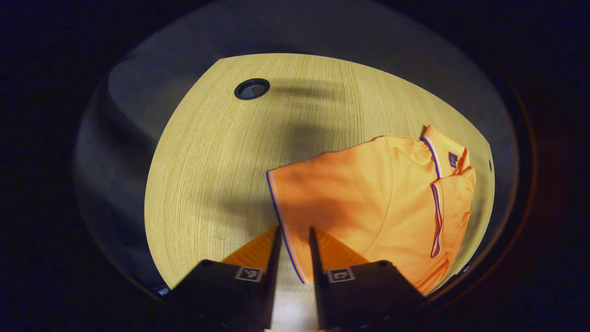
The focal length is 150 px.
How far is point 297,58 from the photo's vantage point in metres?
0.210

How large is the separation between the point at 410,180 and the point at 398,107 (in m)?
0.142

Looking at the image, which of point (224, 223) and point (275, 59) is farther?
point (275, 59)

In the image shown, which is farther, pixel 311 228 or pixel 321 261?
pixel 311 228

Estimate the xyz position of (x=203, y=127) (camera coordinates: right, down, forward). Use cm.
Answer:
(-13.3, -6.9, 17.6)

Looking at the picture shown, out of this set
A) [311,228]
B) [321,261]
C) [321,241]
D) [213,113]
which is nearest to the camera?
[321,261]

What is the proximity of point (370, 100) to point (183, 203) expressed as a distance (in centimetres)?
31.9

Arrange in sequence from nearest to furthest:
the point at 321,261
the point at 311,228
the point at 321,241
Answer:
the point at 321,261, the point at 321,241, the point at 311,228

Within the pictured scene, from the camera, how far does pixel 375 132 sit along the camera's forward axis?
0.172 meters

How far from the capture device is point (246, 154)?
0.166 m

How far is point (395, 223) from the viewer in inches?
5.79

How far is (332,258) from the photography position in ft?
0.266

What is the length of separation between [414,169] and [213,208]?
0.895 feet

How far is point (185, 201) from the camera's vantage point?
0.151 meters

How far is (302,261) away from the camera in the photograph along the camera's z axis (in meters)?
0.134

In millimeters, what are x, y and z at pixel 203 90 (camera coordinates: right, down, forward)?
(-169, -165, 195)

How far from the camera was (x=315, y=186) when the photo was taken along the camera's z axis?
15.8 centimetres

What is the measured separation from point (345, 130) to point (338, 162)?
4.9 centimetres

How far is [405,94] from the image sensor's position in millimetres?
191

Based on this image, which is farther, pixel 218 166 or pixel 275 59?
pixel 275 59

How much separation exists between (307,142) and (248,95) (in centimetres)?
13.0

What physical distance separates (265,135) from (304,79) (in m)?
0.129

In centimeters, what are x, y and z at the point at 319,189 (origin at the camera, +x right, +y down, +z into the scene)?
(2.6, 2.5, 15.7)
